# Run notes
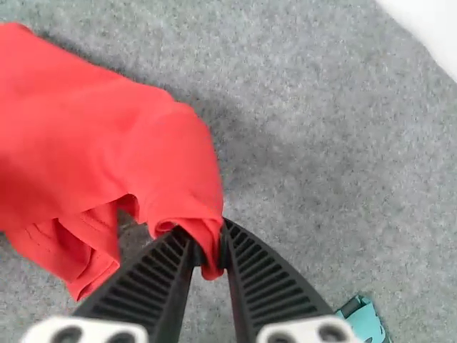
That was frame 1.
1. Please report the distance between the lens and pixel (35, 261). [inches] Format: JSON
{"estimate_in": 8.7}
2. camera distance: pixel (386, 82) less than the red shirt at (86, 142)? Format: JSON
{"estimate": false}
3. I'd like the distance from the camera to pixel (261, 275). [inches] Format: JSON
{"estimate_in": 3.8}
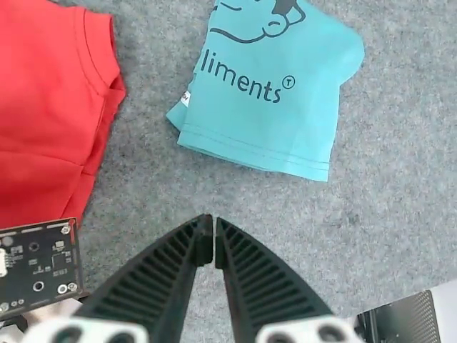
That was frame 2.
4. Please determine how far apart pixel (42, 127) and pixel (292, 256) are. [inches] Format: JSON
{"estimate_in": 9.6}
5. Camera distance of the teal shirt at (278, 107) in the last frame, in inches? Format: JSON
{"estimate_in": 11.3}
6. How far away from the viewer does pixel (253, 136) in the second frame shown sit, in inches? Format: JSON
{"estimate_in": 11.0}
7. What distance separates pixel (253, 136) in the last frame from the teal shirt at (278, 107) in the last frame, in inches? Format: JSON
{"estimate_in": 1.4}
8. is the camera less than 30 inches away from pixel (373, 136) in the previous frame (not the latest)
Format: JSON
{"estimate": true}
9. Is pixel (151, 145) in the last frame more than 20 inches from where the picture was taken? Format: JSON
{"estimate": false}
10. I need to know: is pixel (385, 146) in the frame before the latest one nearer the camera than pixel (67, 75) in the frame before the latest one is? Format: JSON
{"estimate": false}
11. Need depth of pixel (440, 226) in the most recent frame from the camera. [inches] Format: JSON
{"estimate_in": 15.3}
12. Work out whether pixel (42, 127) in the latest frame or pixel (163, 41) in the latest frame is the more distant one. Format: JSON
{"estimate": "pixel (163, 41) in the latest frame"}
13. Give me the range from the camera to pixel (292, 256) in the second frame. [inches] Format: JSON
{"estimate_in": 12.7}
